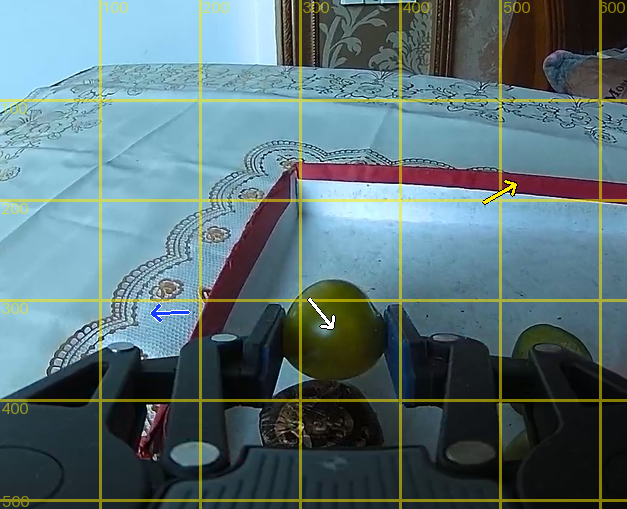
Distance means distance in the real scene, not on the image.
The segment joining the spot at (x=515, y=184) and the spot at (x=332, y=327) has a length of 17.6 cm.
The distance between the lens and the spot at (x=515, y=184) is 25.8 cm.
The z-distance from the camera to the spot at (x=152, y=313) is 22.4 cm.
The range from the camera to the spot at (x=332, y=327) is 13.8 cm.
